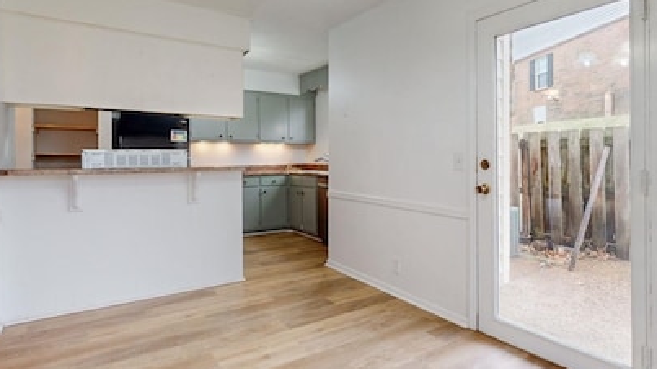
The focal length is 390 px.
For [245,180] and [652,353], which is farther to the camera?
[245,180]

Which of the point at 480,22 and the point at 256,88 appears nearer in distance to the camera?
the point at 480,22

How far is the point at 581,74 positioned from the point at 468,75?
71 cm

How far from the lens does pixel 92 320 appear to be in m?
3.02

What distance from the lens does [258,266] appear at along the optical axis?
4349mm

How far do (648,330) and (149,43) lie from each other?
3.98 metres

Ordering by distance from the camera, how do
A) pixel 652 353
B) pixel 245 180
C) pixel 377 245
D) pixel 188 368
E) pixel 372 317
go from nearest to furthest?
pixel 652 353
pixel 188 368
pixel 372 317
pixel 377 245
pixel 245 180

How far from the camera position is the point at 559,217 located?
7.66ft

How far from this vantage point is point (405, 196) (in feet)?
10.7

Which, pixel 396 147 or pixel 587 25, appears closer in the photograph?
pixel 587 25

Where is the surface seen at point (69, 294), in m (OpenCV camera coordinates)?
(-1.98, 0.83, 3.18)

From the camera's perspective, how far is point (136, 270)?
11.2ft

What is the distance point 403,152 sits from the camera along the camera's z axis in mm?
3263

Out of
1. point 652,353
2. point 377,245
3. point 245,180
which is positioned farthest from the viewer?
point 245,180

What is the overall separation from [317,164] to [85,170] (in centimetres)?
364

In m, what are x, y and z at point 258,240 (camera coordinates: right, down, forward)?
(-0.97, 0.77, 5.66)

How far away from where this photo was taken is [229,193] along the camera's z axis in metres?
3.80

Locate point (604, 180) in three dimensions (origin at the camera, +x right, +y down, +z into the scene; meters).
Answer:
(1.50, -0.03, 2.08)

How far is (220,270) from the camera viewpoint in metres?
3.79

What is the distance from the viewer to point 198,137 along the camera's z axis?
5850 mm

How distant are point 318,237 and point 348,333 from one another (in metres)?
2.93

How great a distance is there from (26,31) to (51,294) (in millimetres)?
1984

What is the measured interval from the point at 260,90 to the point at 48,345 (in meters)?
4.60
